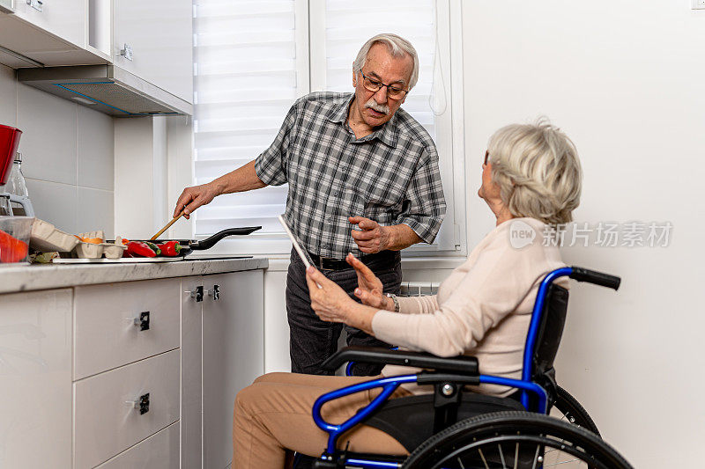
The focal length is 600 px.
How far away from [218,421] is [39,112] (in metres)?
1.25

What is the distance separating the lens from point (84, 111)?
7.72 feet

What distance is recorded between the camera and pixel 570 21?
7.88ft

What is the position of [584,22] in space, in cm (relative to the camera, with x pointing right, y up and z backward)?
(92, 84, -239)

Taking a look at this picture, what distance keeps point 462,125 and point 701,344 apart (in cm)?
126

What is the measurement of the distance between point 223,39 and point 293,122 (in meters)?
0.72

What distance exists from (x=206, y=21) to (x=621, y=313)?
2.11m

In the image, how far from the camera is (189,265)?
1855mm

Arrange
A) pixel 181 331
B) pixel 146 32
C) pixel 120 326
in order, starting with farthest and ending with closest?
1. pixel 146 32
2. pixel 181 331
3. pixel 120 326

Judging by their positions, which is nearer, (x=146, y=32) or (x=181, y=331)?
(x=181, y=331)

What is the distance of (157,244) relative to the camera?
6.18ft

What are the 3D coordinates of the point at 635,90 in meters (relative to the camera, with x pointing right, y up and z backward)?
(1.11, 0.57, -2.37)

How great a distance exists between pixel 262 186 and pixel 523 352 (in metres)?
1.30

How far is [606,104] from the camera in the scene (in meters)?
2.38

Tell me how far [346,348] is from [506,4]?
1.83 metres

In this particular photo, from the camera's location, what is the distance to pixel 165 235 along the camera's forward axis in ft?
8.82

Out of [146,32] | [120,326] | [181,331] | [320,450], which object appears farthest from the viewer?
[146,32]

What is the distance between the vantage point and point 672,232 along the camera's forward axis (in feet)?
7.75

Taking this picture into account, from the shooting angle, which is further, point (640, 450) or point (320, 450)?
point (640, 450)

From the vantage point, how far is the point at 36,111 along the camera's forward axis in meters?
2.07

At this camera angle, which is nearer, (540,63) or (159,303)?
(159,303)

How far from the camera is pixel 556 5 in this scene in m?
2.41

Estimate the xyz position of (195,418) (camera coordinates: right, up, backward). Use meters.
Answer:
(-0.51, -0.60, -1.96)
